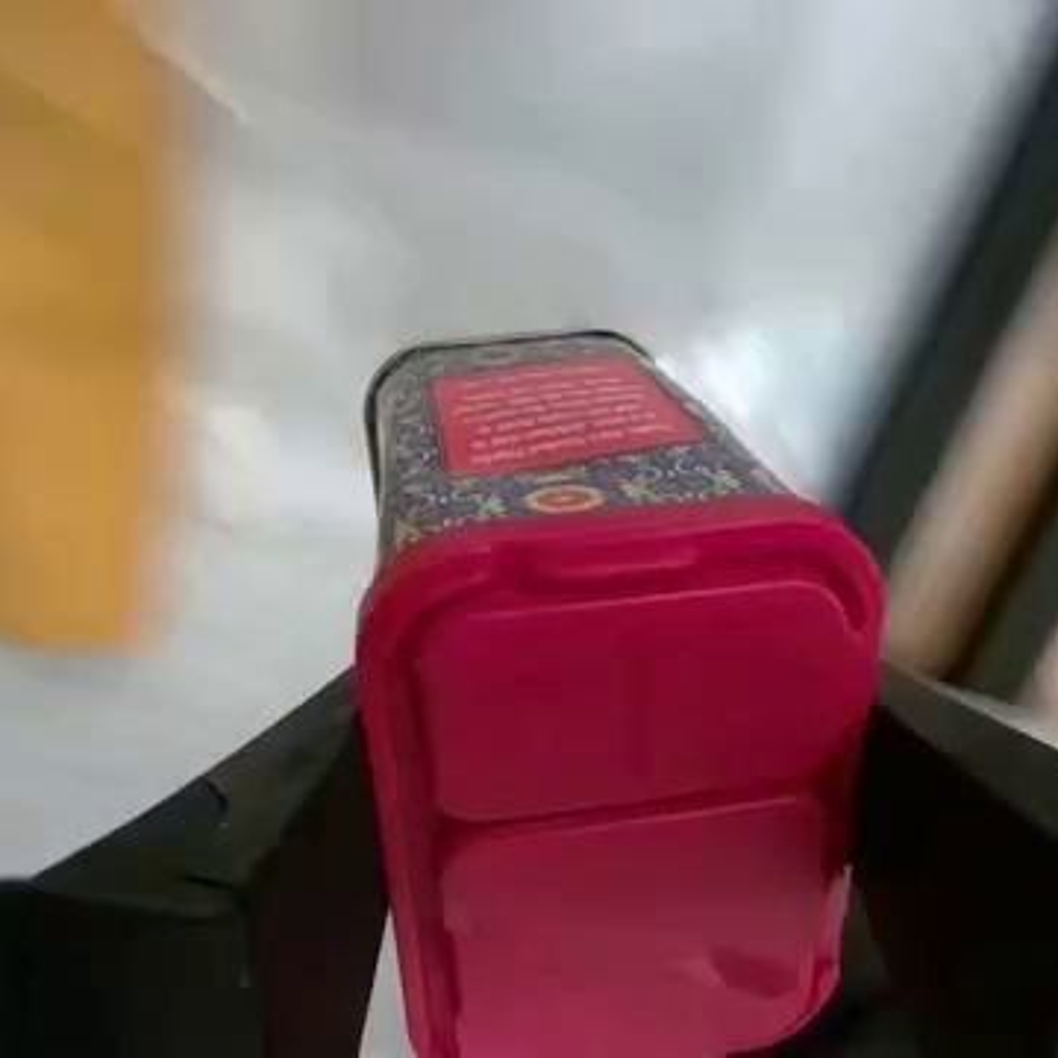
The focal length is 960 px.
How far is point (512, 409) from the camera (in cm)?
11.4
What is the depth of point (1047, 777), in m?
0.075
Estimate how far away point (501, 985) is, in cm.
9.3
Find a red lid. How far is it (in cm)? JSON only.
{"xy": [456, 774], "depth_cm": 8.3}
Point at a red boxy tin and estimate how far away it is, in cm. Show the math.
Location: (609, 703)
Edge pixels: (357, 695), (874, 695)
Apparent size = 874 − 357 = 517 px
Real size ≈ 4.6 cm
Depth = focal length × real size / apparent size = 960 × 4.6 / 517 = 8.5 cm
